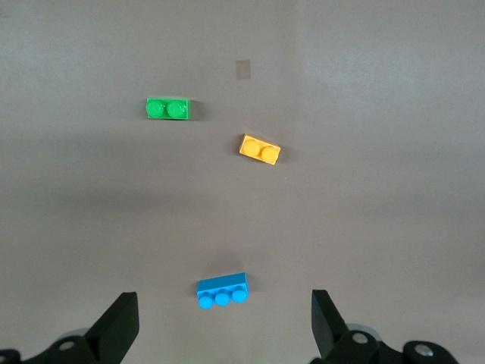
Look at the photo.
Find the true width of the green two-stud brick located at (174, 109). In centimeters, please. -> roughly 3.0cm
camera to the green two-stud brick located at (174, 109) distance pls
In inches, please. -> roughly 17.6in
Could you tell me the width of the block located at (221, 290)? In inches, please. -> roughly 2.2in
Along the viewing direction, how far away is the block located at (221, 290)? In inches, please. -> roughly 21.7in
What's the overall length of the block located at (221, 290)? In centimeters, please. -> roughly 9.5cm
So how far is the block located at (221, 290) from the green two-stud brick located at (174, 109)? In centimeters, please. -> roughly 33.5cm
